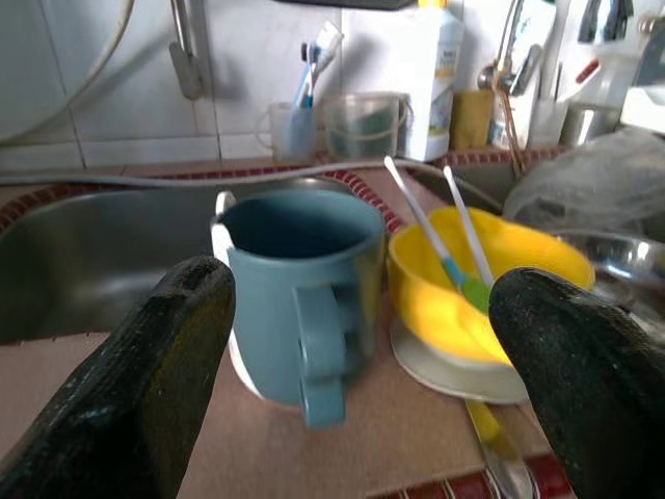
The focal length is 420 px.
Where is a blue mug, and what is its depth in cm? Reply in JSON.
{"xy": [306, 288], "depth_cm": 15.9}
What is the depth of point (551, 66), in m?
0.697
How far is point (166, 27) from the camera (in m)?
0.536
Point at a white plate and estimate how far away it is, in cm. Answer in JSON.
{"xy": [493, 384], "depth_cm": 21.9}
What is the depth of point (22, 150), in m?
0.555
